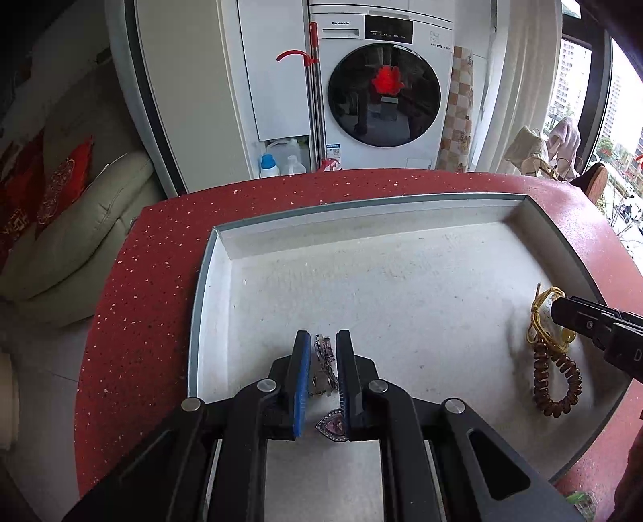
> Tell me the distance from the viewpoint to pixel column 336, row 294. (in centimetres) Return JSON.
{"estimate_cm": 16.4}
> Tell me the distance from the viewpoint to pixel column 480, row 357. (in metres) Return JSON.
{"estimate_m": 0.127}
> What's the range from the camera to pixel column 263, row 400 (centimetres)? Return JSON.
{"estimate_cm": 6.7}
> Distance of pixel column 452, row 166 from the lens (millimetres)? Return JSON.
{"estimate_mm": 1136}
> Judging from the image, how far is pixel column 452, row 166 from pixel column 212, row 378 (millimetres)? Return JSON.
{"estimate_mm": 1431}
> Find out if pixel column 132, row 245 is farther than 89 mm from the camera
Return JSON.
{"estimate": true}
